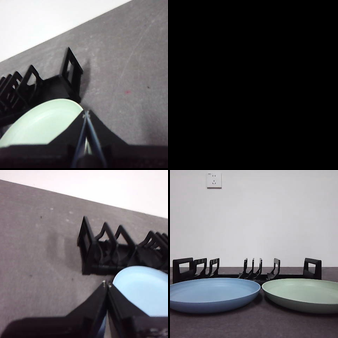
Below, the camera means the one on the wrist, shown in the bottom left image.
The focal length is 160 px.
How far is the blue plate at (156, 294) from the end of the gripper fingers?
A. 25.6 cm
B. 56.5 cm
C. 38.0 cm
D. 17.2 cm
A. 25.6 cm
